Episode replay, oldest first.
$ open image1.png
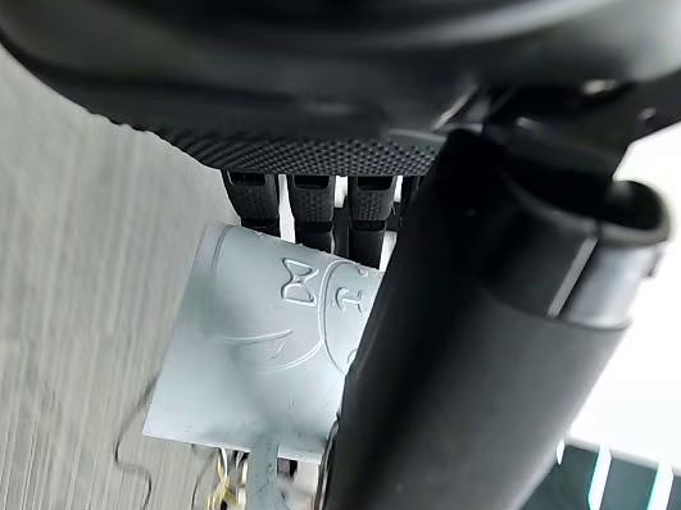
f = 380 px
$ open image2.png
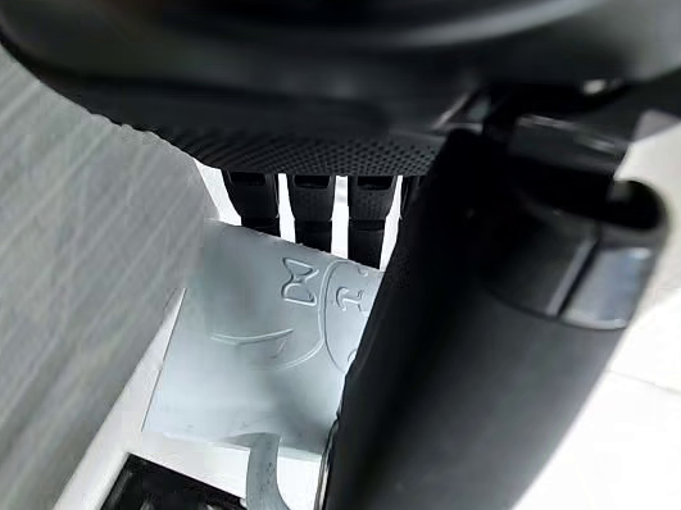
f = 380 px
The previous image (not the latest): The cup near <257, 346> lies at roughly 11 cm from the camera.
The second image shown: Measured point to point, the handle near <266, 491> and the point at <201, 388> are 3 cm apart.
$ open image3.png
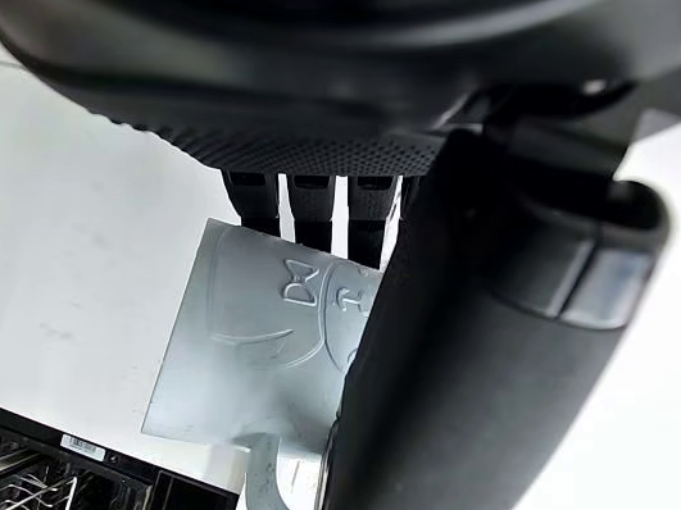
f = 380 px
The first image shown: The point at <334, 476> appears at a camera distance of 6 cm.
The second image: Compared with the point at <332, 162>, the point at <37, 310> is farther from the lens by 76 cm.
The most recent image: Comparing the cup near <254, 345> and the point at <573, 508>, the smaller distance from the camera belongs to the cup near <254, 345>.
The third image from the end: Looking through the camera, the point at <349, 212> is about 15 cm away.
